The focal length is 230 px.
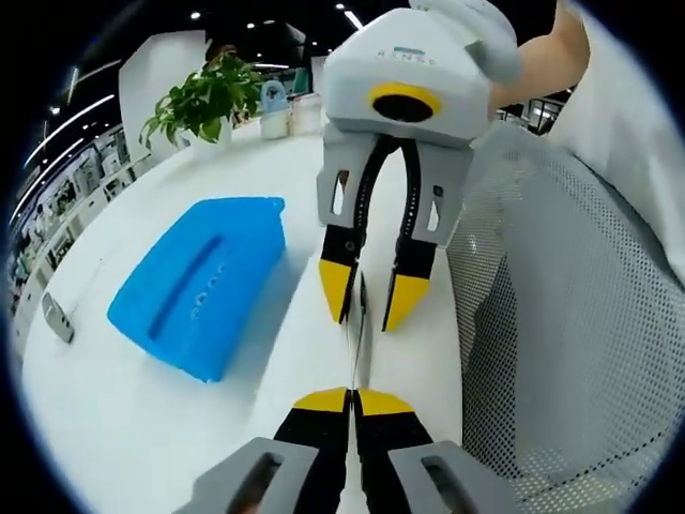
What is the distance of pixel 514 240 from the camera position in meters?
0.176

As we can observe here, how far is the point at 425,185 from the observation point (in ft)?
0.361

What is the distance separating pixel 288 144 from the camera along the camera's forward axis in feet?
1.717

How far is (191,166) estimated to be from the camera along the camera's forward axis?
487 millimetres

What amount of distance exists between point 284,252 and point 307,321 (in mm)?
87

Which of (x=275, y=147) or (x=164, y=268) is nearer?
(x=164, y=268)

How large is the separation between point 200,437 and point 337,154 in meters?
0.202

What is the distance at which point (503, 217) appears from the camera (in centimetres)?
19.3

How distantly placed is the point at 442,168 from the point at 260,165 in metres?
0.430

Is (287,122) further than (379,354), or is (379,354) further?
(287,122)

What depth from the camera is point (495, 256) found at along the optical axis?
7.59 inches

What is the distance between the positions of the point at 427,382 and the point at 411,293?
63 mm

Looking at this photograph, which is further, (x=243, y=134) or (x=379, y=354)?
(x=243, y=134)

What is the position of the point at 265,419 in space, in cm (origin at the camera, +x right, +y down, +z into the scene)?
(-5.7, 9.1, 11.6)

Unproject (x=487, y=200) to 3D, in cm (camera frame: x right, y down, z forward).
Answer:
(15.3, -8.9, 21.8)

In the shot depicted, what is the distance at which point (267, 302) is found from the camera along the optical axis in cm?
17.8

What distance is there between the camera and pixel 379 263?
0.210 meters
